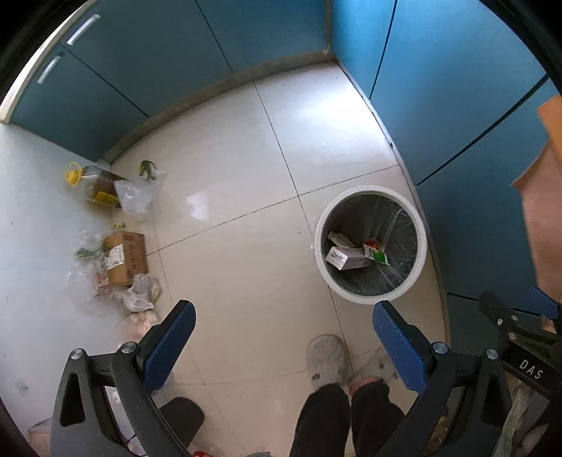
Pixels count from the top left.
<question>Is the separation between point <132, 113> and the camera under 50 centimeters? Yes or no?</question>
<answer>No</answer>
<question>Tell me the distance from the viewpoint to point <213, 145>. Answer in a sentence.</question>
<answer>Point <213, 145> lies at roughly 75.4 centimeters from the camera.</answer>
<question>How far off is point <112, 283> from whoever took this picture? Answer in a sentence.</question>
<answer>Relative to the camera, point <112, 283> sits at a depth of 61.5 centimeters.</answer>
<question>which of point <175, 392> and point <426, 95> does the camera see from farther away
Answer in a sentence.</question>
<answer>For point <175, 392> versus point <426, 95>, the deeper object is point <175, 392>.</answer>
<question>the camera and point <224, 289> less than 92 centimeters apart? Yes or no?</question>
<answer>Yes</answer>
<question>For this image, determine the depth of point <315, 264>. Answer in a sentence.</question>
<answer>Point <315, 264> has a depth from the camera of 66.3 centimeters.</answer>
<question>What's the straight distance from point <315, 264> over to point <426, 95>? Answer in a sentence.</question>
<answer>The straight-line distance between point <315, 264> and point <426, 95> is 57.5 centimeters.</answer>
